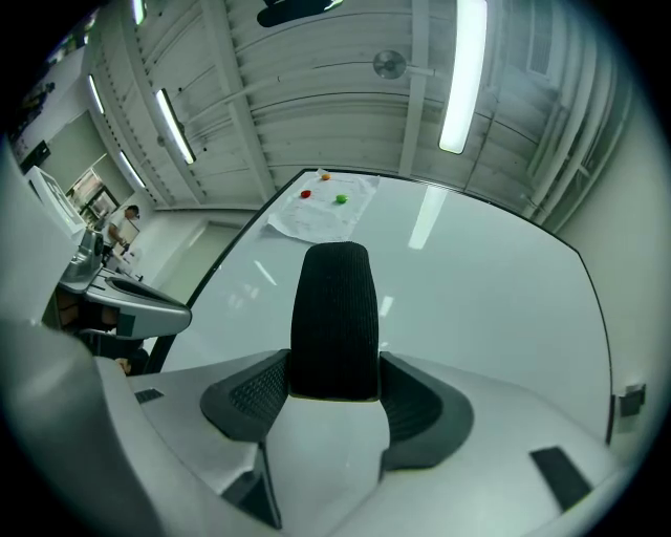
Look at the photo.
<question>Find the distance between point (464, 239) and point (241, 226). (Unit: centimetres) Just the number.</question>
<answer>302.6</answer>
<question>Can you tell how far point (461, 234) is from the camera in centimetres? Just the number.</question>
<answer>28.1</answer>
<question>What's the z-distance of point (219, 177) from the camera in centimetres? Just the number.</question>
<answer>205.9</answer>
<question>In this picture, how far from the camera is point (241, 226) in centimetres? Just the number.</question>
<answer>248.8</answer>
